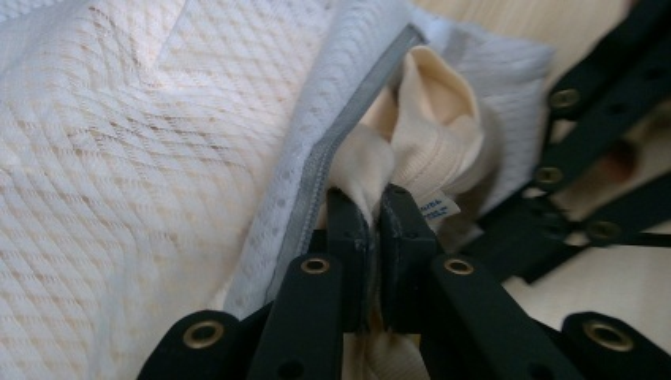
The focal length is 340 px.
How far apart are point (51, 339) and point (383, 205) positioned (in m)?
0.121

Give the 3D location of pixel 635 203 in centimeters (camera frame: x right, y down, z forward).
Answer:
(8.3, 0.4, 9.5)

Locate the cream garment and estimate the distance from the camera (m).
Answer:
(431,127), 0.111 m

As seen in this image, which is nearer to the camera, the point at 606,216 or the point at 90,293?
the point at 606,216

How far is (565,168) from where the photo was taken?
3.96 inches

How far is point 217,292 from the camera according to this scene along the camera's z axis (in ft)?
0.419

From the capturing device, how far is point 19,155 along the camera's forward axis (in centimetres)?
15.2

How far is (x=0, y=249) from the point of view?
13.2 cm

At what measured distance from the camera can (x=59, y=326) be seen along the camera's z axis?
0.117 m

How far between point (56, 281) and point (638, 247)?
0.755 feet

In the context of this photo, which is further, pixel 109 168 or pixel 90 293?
pixel 109 168

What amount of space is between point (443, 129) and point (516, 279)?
7.1 centimetres

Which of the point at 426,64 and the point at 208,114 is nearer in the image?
the point at 426,64

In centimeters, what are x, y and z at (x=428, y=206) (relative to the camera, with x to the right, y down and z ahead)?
(3.0, 0.5, 11.3)

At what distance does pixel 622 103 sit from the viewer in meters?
0.094

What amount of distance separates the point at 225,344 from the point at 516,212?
80 mm

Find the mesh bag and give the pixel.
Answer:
(117, 157)

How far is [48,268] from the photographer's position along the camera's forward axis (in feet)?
0.425

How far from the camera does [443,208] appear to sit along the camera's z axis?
0.114 metres

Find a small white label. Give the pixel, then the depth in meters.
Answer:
[437, 208], 0.114 meters
